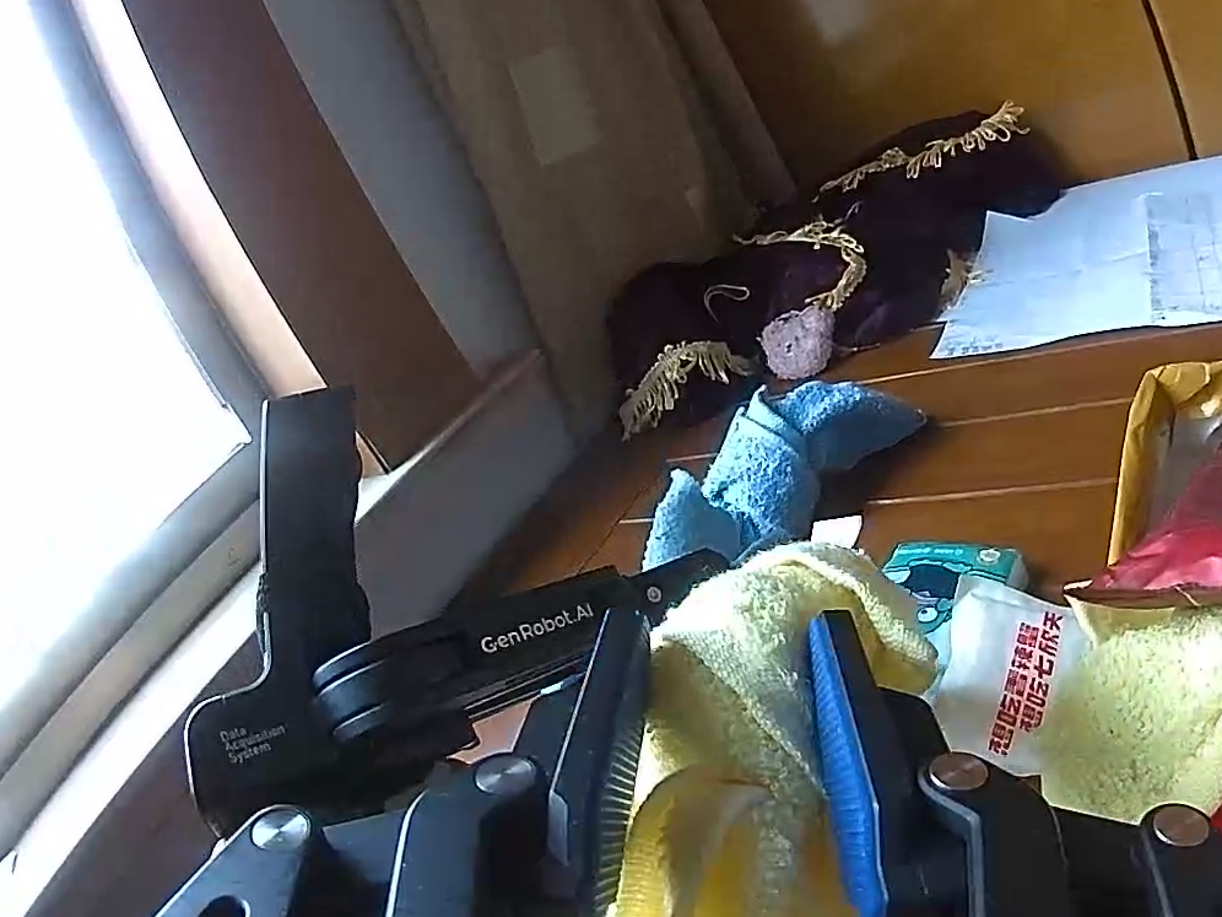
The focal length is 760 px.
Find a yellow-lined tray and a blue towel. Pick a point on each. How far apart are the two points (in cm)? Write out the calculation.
Yellow-lined tray: pixel (1157, 400), depth: about 26.0 cm
Blue towel: pixel (789, 462), depth: about 36.0 cm
Offset in the image plane: about 14.0 cm
Depth offset = 36.0 - 26.0 = 10.0 cm
Straight-line distance = sqrt(offset in the image plane^2 + depth offset^2) = sqrt(14.0^2 + 10.0^2) = 17.2 cm
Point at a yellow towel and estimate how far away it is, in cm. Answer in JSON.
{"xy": [703, 916], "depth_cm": 8.7}
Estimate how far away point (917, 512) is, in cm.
35.4
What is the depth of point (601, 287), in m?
0.58
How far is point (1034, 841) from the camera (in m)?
0.06
